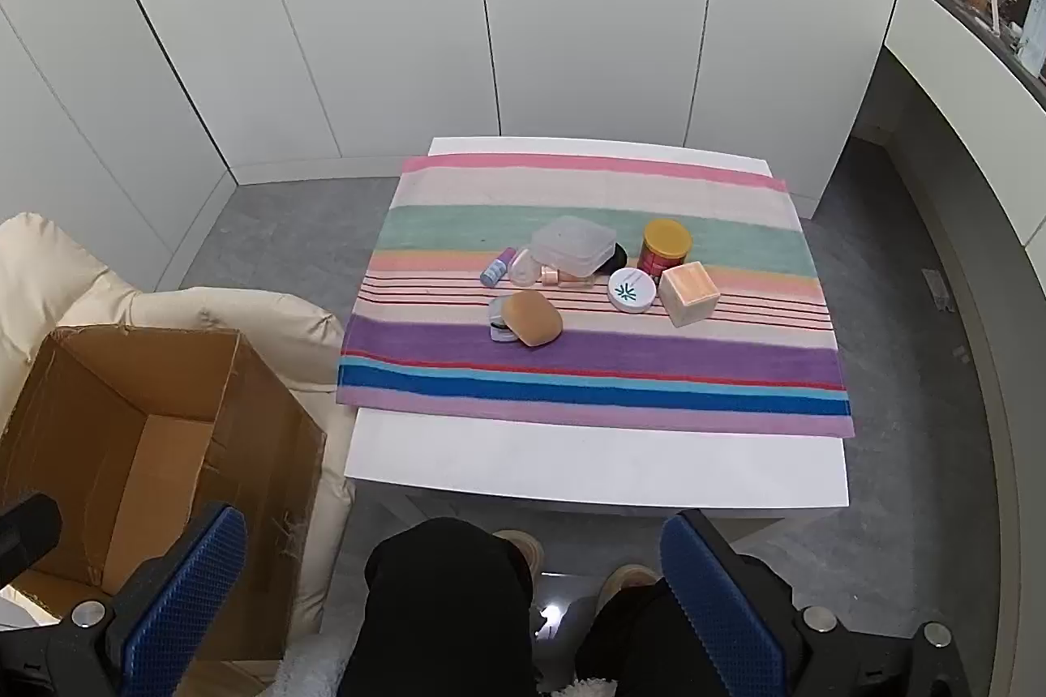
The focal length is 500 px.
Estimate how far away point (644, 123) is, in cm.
101.3
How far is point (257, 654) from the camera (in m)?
0.408
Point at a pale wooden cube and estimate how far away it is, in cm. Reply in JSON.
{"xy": [690, 293], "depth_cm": 48.1}
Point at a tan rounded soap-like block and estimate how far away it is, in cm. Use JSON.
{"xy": [532, 318], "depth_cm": 51.0}
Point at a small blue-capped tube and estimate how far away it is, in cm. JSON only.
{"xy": [497, 270], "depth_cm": 56.8}
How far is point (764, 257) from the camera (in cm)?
54.0
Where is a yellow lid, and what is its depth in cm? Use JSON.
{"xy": [662, 248], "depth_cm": 49.3}
